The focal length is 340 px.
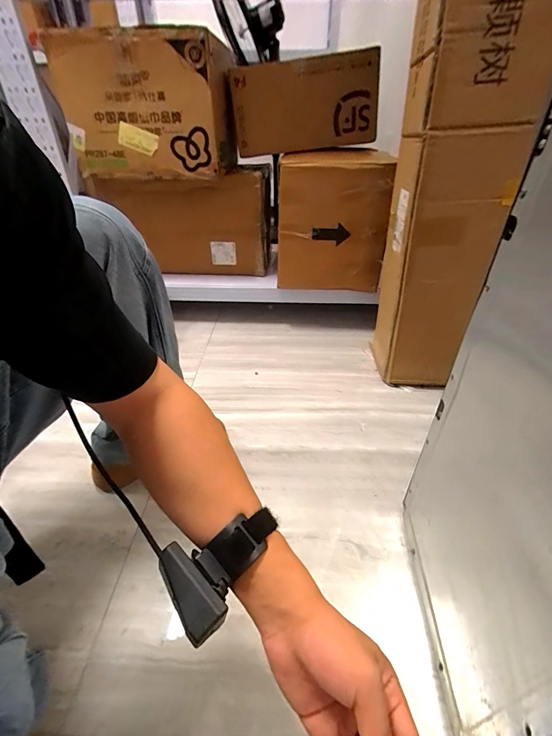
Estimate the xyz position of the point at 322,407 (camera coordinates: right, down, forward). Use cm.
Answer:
(11.4, 9.7, 83.2)

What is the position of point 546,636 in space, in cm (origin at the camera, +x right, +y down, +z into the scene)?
(20.5, 20.4, 25.8)

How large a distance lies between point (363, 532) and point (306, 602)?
35.6cm

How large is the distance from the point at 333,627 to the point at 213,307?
1038 millimetres

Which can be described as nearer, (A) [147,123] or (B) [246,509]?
(B) [246,509]

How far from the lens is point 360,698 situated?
0.21 meters

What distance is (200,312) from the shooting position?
116.9 centimetres

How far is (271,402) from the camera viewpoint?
33.64 inches

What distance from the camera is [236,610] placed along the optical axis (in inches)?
18.88

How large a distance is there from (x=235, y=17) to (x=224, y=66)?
1.34 metres

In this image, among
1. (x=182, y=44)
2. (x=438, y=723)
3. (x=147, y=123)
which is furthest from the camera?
(x=147, y=123)

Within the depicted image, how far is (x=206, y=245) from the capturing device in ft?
3.66

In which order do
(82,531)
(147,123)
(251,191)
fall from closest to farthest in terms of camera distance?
(82,531), (147,123), (251,191)

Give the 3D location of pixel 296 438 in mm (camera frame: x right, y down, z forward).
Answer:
(45, 156, 748)

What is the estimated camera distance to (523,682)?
0.27 meters

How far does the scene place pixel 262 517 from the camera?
0.29 meters

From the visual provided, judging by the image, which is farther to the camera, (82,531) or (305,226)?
(305,226)

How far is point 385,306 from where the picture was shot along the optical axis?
41.82 inches

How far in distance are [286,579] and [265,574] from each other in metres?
0.02

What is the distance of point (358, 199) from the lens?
2.922 ft

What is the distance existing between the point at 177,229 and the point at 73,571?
95.0cm

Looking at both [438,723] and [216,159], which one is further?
[216,159]

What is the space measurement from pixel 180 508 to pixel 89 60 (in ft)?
3.35
